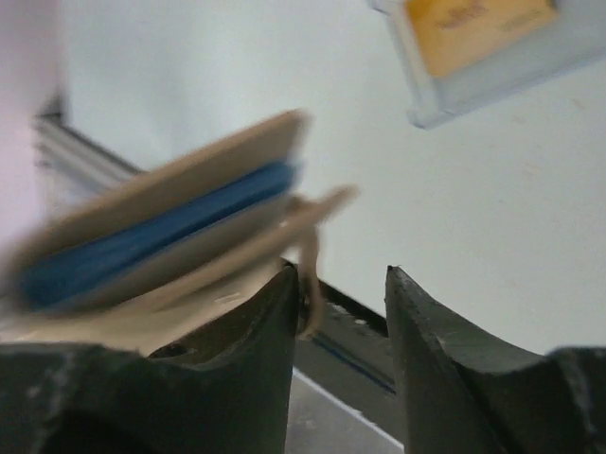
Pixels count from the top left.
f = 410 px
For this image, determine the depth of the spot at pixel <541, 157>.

27.7cm

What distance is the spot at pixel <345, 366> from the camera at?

44.9cm

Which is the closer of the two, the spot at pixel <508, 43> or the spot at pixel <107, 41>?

the spot at pixel <508, 43>

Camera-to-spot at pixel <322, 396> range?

49.0cm

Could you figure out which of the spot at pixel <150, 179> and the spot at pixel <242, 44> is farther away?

the spot at pixel <242, 44>

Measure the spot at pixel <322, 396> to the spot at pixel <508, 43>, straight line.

41.8cm

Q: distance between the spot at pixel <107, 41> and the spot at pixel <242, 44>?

19.7cm

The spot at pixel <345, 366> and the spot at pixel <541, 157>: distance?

29.5cm

